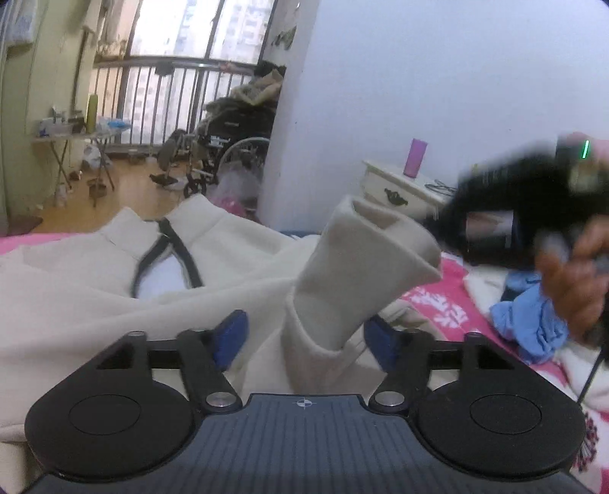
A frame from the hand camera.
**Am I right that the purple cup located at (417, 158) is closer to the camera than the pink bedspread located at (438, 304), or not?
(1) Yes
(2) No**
2

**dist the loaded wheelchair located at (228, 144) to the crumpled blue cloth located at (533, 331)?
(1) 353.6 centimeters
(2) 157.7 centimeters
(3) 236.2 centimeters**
2

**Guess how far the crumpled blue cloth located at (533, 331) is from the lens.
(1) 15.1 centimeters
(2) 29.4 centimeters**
2

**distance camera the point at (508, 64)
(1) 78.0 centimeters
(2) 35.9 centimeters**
1

